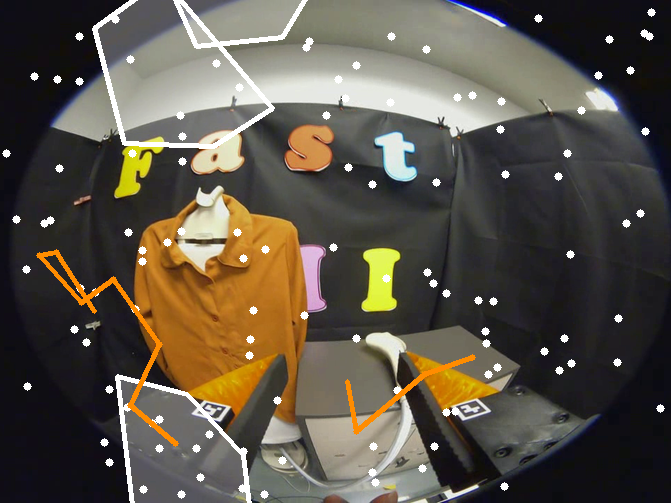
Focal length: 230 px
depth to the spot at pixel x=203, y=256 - 43 centimeters
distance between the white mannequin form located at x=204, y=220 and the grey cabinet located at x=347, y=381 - 51 centimeters
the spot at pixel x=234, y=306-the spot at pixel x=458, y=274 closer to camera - the spot at pixel x=234, y=306
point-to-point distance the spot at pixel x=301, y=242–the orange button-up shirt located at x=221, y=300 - 48 centimeters
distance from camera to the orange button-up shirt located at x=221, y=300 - 44 centimeters
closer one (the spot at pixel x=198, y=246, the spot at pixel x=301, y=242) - the spot at pixel x=198, y=246
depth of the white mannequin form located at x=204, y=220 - 45 centimeters
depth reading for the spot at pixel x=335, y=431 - 31 centimeters
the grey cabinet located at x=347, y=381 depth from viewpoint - 42 centimeters
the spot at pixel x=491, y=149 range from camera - 80 centimeters
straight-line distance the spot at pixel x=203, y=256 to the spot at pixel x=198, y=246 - 3 centimeters
